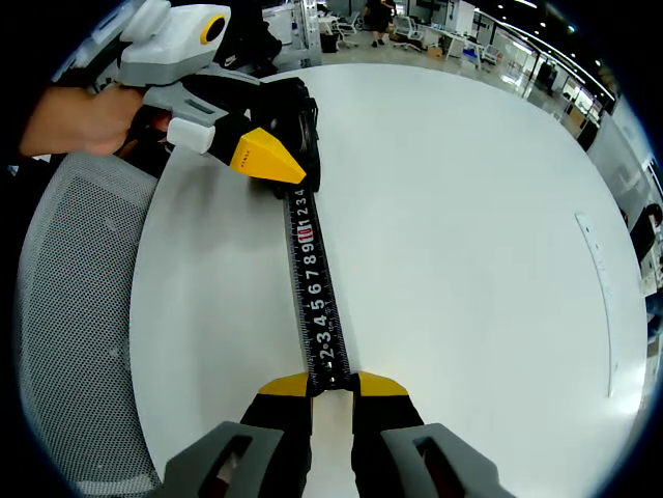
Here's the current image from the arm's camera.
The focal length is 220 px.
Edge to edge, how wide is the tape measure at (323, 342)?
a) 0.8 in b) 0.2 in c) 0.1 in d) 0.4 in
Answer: a
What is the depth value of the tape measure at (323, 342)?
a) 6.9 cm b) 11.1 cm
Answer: b
